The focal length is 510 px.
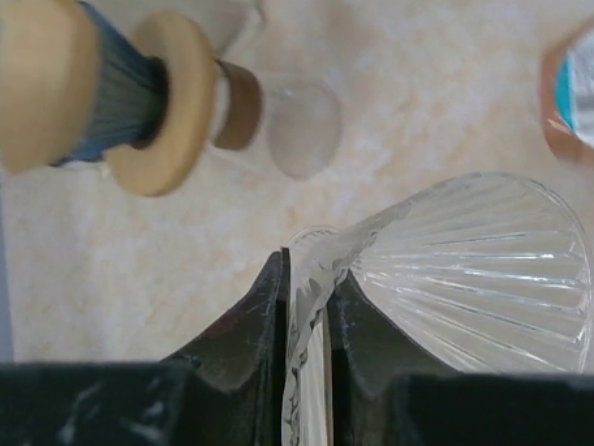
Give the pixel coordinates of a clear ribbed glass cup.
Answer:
(482, 267)

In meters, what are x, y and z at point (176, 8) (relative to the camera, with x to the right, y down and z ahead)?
(-0.101, -0.181, 0.425)

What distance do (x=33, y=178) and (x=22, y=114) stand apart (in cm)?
64.4

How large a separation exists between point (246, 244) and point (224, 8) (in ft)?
0.701

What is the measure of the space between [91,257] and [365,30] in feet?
1.603

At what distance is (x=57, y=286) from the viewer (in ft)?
2.515

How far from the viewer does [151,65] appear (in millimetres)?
318

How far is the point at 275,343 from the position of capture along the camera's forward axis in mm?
87

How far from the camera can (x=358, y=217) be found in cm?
38.6

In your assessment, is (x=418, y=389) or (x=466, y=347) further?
(x=466, y=347)

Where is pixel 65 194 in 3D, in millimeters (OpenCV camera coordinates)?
(-338, -42, 762)

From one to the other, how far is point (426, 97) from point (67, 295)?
604mm

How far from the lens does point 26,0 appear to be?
0.899 feet

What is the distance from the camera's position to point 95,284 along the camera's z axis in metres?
0.682

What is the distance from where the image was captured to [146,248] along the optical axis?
59.8 centimetres

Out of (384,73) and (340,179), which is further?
(340,179)

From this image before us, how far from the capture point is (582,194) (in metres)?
0.275

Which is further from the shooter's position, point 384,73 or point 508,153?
point 384,73
